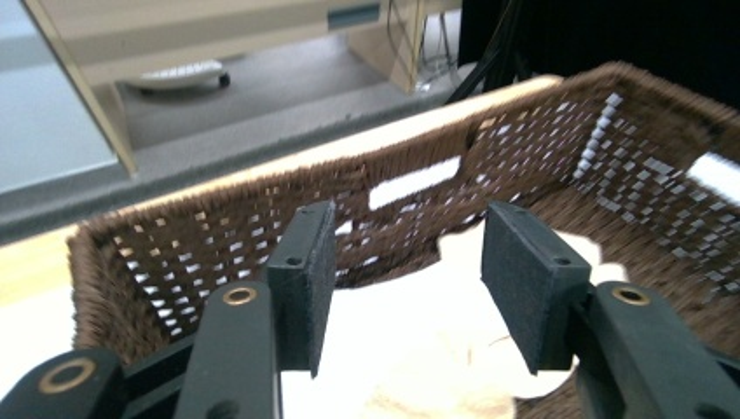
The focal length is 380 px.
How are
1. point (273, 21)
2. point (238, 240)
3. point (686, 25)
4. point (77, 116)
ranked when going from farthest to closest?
point (273, 21), point (77, 116), point (686, 25), point (238, 240)

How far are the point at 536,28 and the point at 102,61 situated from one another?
1.443 m

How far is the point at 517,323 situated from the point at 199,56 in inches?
55.29

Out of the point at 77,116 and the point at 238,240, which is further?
the point at 77,116

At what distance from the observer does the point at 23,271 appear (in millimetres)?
317

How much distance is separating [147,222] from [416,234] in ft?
0.602

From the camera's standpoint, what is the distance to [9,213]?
1154 mm

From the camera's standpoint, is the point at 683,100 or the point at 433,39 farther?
the point at 433,39

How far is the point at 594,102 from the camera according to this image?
31.0 cm

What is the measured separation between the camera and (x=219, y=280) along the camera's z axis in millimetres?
232

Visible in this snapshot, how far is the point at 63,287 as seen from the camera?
0.995ft

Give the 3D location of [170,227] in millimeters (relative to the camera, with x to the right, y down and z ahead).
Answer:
(-102, 9, 192)

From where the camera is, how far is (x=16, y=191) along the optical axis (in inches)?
47.95

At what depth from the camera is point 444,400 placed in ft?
0.664

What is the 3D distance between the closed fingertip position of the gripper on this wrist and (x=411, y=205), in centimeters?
16.4

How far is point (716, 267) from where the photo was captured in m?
0.285

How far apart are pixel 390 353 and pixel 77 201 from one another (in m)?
1.363

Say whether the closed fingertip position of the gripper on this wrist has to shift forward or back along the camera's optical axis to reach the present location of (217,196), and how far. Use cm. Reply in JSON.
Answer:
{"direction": "forward", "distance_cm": 8.3}

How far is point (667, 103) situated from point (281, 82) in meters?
1.702

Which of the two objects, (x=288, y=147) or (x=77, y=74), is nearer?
(x=77, y=74)

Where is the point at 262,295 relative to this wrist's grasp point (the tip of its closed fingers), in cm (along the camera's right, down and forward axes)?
(-2.9, 0.8, -4.4)

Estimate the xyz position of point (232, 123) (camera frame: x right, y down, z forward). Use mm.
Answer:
(-561, -354, 1541)

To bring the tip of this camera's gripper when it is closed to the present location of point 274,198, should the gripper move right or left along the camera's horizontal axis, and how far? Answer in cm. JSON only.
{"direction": "left", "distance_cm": 6.4}

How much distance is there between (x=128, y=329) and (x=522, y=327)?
167 millimetres

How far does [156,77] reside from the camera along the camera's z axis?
1572 millimetres

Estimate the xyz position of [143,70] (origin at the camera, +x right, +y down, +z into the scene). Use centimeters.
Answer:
(-71.3, -43.8, 118.3)

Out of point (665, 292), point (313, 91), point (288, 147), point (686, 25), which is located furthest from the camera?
point (313, 91)
